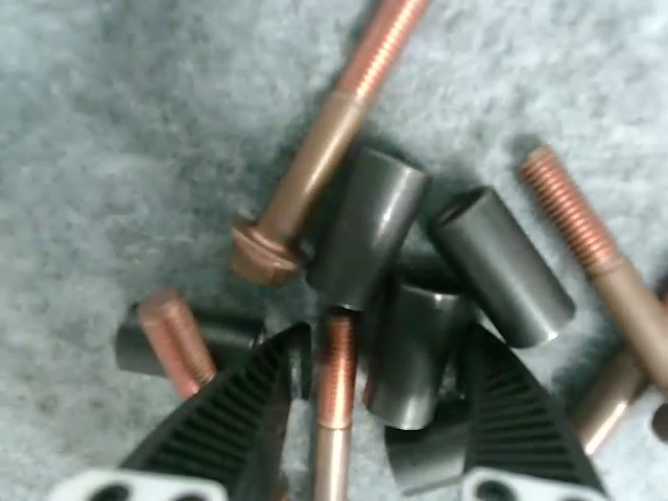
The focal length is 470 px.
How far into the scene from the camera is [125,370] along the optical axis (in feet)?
0.435

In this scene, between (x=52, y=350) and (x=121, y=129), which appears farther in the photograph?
(x=52, y=350)

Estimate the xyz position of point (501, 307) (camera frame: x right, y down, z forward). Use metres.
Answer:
(0.035, 0.013, 0.108)

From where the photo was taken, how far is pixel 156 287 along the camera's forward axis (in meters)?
0.133

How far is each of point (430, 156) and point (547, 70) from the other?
0.032 meters

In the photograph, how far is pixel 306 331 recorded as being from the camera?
124 mm

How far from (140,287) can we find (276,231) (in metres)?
0.048

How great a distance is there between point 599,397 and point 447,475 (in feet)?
0.150

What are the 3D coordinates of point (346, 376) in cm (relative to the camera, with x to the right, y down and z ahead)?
(0.0, 3.4, 12.7)

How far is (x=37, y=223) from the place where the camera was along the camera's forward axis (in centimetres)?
13.0

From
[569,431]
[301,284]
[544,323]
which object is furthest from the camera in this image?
[301,284]

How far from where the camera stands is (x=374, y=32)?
0.103 m

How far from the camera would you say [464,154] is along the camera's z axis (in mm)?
114

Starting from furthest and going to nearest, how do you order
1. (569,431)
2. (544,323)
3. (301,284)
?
(301,284)
(544,323)
(569,431)

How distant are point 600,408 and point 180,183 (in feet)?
0.413

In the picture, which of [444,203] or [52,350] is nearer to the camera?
[444,203]

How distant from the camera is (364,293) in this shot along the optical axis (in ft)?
0.368

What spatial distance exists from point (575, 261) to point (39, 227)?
0.469ft

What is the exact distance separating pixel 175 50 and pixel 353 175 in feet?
0.175

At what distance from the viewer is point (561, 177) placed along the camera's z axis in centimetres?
10.7

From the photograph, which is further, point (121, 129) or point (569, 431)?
point (121, 129)

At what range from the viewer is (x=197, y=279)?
0.431 feet

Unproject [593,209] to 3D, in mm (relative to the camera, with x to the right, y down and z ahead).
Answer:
(58, -10, 110)
